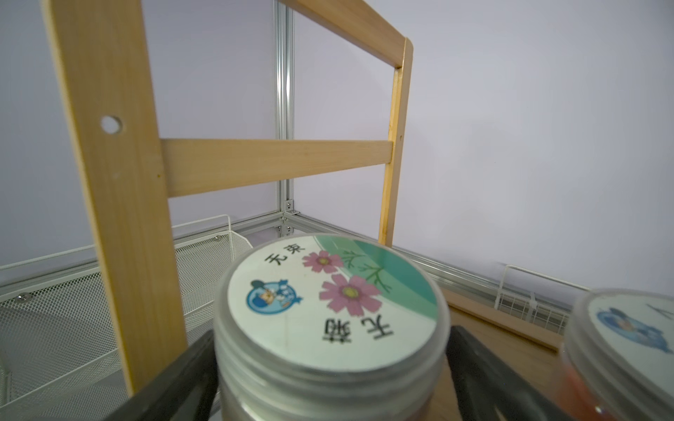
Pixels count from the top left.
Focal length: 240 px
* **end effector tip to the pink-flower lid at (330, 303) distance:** 31 mm
